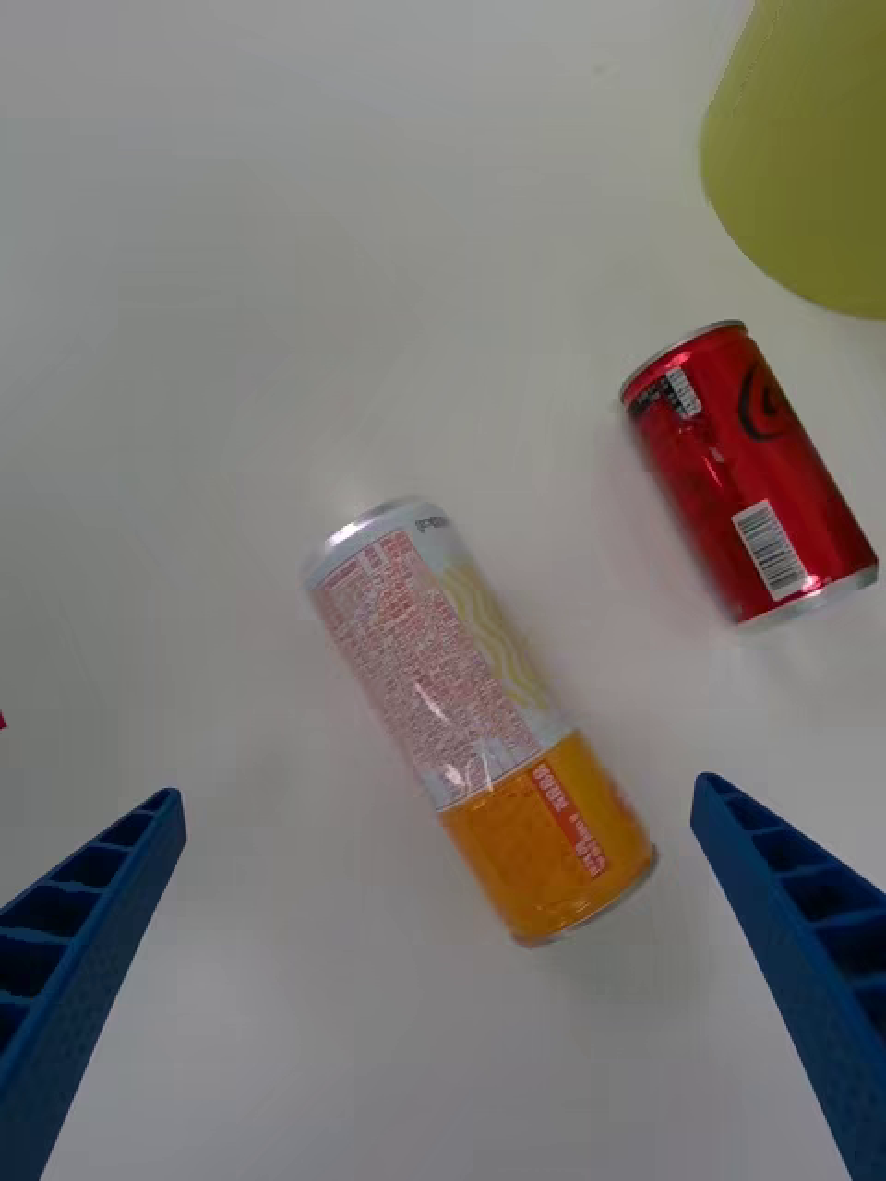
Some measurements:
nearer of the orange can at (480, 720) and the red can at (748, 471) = The orange can
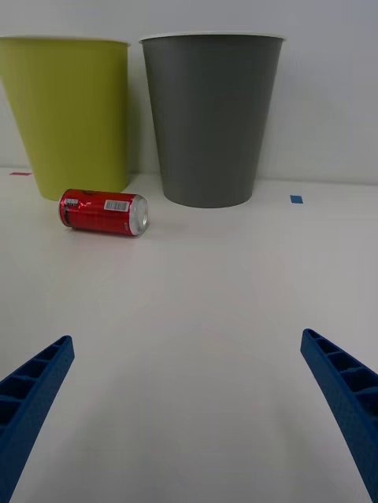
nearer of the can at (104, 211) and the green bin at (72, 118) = The can
